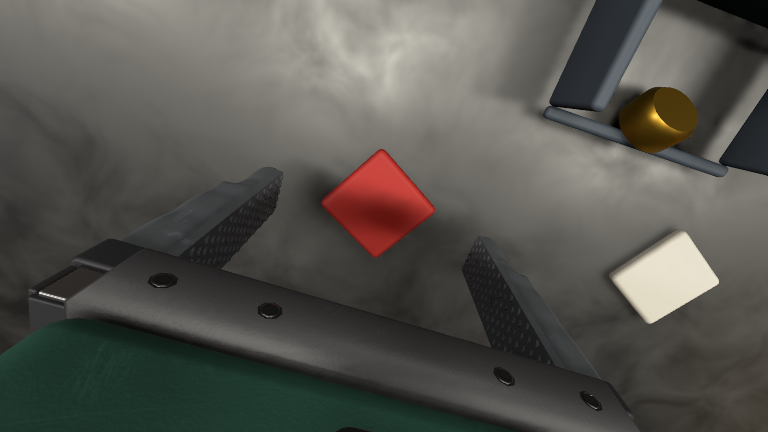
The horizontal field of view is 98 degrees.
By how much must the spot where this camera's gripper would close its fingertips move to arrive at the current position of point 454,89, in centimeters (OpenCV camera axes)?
(4.9, -8.6, 3.0)

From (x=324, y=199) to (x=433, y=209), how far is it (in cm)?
7.7

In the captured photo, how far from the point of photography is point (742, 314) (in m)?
0.274

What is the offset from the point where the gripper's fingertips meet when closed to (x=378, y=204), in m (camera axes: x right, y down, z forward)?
(0.000, -0.012, 0.048)

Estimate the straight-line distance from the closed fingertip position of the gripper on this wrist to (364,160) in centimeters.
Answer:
6.5

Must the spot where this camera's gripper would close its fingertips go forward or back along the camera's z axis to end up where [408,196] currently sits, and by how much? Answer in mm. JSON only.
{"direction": "forward", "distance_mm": 46}

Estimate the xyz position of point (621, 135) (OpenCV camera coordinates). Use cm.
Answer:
(14.8, -5.0, 20.9)

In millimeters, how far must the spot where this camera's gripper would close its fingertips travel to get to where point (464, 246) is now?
98

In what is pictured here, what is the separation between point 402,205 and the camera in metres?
0.234

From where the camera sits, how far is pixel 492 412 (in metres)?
0.061

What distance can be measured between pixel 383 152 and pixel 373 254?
0.249ft

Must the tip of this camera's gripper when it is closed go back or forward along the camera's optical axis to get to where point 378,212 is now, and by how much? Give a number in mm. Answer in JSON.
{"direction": "forward", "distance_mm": 51}

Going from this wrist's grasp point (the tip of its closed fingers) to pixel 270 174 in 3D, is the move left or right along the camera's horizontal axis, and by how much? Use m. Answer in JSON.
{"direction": "left", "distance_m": 0.052}

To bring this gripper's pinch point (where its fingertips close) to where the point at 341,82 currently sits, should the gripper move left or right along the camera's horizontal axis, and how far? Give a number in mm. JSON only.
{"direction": "left", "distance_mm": 24}

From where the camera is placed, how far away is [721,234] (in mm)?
249

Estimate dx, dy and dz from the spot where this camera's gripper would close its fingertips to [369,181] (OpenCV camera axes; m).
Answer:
(-0.006, -0.028, 0.043)

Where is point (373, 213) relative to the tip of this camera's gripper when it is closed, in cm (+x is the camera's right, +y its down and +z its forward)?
(-0.4, -0.6, 5.1)

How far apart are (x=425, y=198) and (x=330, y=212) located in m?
0.068

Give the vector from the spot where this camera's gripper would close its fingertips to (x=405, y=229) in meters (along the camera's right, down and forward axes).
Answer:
(0.019, 0.006, 0.055)

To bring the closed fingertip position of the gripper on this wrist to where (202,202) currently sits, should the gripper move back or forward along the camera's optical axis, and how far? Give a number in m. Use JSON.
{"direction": "back", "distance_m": 0.069}
